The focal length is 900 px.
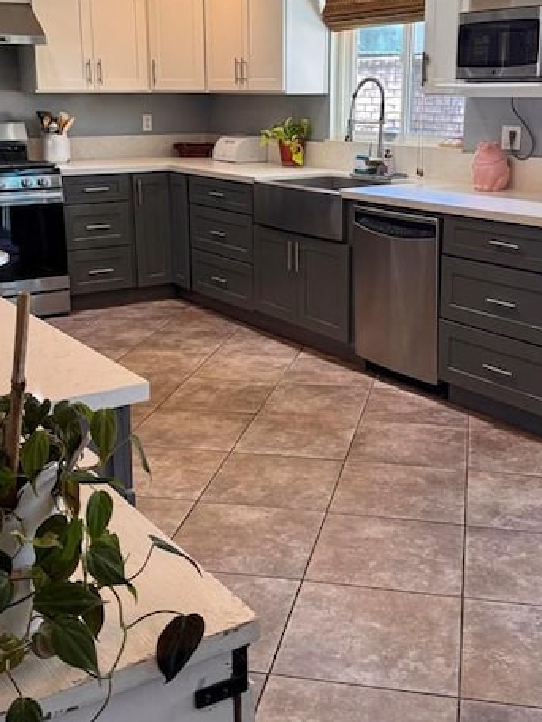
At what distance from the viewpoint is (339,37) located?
544cm

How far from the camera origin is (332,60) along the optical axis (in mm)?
5481

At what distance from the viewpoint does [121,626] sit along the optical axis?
3.26ft

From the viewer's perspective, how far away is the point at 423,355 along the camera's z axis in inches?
166

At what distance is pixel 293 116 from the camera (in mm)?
5850

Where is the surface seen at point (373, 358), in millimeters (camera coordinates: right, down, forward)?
(516, -17, 4541)

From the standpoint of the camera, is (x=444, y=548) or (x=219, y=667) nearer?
(x=219, y=667)

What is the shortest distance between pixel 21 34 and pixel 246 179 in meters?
1.71

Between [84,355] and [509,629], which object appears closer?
[84,355]

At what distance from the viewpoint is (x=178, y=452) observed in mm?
3704

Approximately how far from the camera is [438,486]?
3.37 metres

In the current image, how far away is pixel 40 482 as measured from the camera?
853 mm

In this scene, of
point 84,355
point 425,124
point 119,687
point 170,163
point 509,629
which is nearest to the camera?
point 119,687

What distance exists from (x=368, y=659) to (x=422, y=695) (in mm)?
185

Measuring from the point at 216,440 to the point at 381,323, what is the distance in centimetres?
111

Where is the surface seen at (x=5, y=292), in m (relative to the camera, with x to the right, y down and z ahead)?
(-1.60, -0.42, 5.43)

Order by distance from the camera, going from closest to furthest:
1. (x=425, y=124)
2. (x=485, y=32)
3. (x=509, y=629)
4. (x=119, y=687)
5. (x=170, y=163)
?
(x=119, y=687), (x=509, y=629), (x=485, y=32), (x=425, y=124), (x=170, y=163)

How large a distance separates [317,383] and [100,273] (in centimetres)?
201

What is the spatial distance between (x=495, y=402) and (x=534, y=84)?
1.40 metres

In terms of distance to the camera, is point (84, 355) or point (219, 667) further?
point (84, 355)

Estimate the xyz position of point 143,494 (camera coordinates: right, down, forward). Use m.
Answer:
(-0.46, 0.48, 3.31)

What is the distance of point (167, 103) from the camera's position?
6562mm

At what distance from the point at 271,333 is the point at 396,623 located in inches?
119
